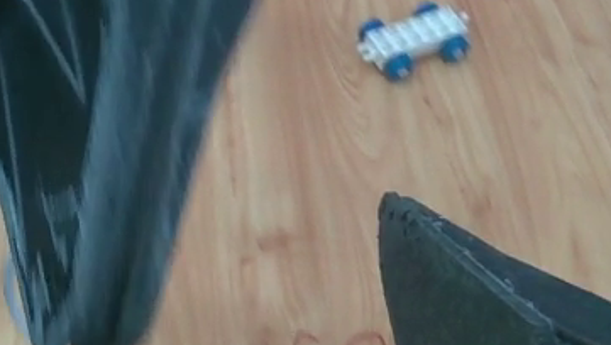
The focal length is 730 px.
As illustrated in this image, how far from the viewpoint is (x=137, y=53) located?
0.095 meters

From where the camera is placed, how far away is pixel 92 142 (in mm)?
96

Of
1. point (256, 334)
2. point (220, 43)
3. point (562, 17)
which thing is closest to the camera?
point (220, 43)

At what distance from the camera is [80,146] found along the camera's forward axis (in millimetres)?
101

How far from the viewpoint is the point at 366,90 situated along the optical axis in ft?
2.299

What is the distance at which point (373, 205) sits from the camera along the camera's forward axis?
63.5cm

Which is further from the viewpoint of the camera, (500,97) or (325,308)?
(500,97)

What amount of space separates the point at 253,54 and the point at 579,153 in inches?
12.25

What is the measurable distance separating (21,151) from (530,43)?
72.3 cm

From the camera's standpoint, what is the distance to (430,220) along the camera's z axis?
0.126m

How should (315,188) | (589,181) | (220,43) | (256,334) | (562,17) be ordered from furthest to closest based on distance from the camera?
1. (562,17)
2. (589,181)
3. (315,188)
4. (256,334)
5. (220,43)

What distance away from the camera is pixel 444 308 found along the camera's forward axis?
115 millimetres

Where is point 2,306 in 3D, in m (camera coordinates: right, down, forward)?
(-0.230, 0.103, 0.529)

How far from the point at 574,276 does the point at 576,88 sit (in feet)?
0.673

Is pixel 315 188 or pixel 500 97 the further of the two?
pixel 500 97

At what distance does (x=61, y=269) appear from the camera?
0.321 ft

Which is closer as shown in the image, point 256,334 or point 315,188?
point 256,334

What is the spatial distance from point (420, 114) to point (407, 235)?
574 mm

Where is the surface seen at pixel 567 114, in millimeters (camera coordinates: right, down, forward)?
(242, -57, 725)

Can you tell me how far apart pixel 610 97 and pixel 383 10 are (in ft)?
0.758

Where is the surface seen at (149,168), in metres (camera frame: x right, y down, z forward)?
(-0.021, -0.001, 0.097)

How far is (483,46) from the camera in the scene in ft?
2.479

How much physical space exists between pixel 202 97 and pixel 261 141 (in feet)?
1.796
